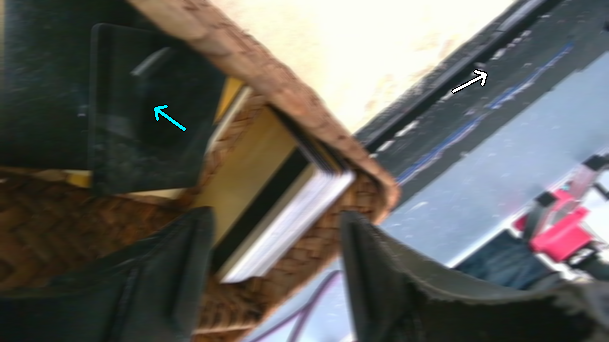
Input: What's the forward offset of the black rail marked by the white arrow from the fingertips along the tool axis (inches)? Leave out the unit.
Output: 5.9
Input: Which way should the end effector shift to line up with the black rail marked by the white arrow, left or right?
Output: right
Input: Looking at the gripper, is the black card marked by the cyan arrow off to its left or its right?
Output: left
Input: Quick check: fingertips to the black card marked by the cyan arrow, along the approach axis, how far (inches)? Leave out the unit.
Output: 1.4
